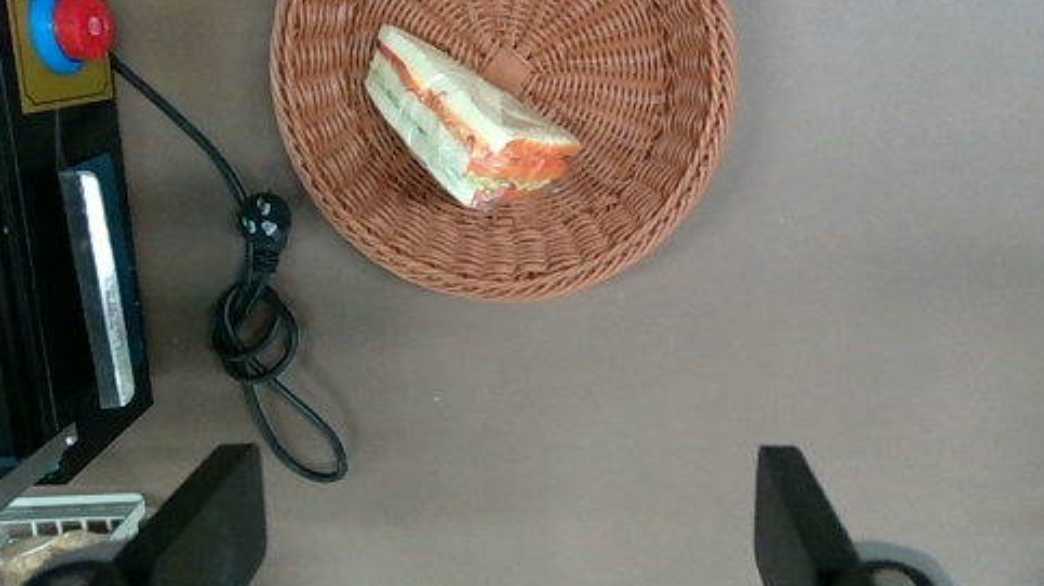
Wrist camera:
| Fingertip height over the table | 435 millimeters |
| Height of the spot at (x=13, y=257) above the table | 133 millimeters |
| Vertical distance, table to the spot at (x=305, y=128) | 50 millimeters |
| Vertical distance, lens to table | 585 millimeters |
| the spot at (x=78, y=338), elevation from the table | 100 millimeters |
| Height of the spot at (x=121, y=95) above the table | 0 millimeters |
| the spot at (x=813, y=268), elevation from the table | 0 millimeters |
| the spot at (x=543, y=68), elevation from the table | 21 millimeters |
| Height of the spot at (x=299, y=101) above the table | 50 millimeters |
